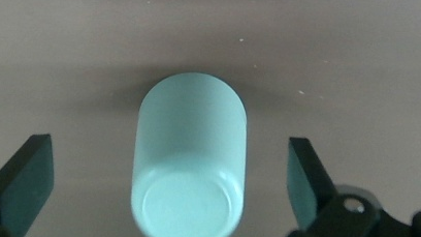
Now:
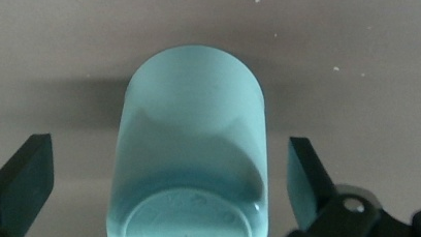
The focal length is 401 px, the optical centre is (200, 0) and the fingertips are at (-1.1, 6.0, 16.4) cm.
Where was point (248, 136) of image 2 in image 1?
[231, 140]
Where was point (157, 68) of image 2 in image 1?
[165, 90]
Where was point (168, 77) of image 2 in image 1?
[174, 97]
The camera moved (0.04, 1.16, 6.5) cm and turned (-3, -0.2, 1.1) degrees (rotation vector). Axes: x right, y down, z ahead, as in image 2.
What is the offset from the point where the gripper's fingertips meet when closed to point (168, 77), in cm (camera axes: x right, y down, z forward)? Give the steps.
Match in image 1: (174, 97)
Lens distortion: small
Without the rotation = (174, 97) rotated by (3, 0.2, -1.1) degrees = (177, 75)
Disparity in x = 177 - 168 = 9 px, too small to triangulate
Depth ≈ 18.1 cm
Right of the camera = (x - centre x) * depth / focal length = (168 - 200) * 18.1 / 401 = -1.4 cm
Down from the camera = (y - centre y) * depth / focal length = (77 - 0) * 18.1 / 401 = 3.5 cm
Offset = (right, down, depth) - fingertips = (-1.4, 3.5, 18.1) - (-1.1, 6.0, 16.4) = (-0.3, -2.5, 1.7) cm
Is that point where the fingertips would close? no
